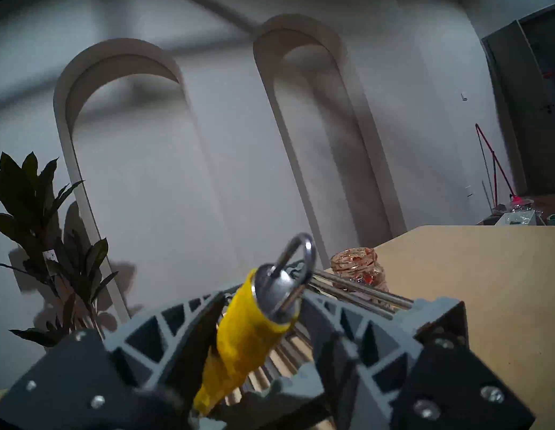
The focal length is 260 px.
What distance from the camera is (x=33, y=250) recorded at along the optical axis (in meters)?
1.02

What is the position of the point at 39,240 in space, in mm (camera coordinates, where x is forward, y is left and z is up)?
(1054, 1143, -120)

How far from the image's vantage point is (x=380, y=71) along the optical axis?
6.573 ft

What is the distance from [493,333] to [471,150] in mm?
3171

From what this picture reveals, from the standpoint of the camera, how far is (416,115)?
209.7 centimetres

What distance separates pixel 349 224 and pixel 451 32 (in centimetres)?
285.7

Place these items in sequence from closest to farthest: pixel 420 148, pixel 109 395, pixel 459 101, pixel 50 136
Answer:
pixel 109 395 < pixel 50 136 < pixel 420 148 < pixel 459 101

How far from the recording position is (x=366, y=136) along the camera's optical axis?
2.06 m

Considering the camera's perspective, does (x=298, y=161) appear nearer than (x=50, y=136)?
No

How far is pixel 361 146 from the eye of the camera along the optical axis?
6.950 feet

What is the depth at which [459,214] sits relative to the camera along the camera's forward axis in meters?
2.19

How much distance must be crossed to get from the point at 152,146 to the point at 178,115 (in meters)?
0.28

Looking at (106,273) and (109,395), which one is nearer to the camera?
(109,395)

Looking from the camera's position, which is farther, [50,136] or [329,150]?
[329,150]

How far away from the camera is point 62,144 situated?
1.28 meters

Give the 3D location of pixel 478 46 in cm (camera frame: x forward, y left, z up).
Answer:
(293.8, -270.7, 225.7)

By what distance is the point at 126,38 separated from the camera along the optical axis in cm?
140.3

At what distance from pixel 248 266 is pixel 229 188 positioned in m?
0.49

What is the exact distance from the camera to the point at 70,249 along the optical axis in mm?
1195

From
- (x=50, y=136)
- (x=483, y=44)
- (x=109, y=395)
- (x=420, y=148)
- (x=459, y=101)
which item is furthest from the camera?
(x=483, y=44)

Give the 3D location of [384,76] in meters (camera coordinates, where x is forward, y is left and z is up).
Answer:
(2.014, -0.870, 1.112)

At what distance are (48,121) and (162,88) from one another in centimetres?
73.3

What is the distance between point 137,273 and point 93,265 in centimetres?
33.5
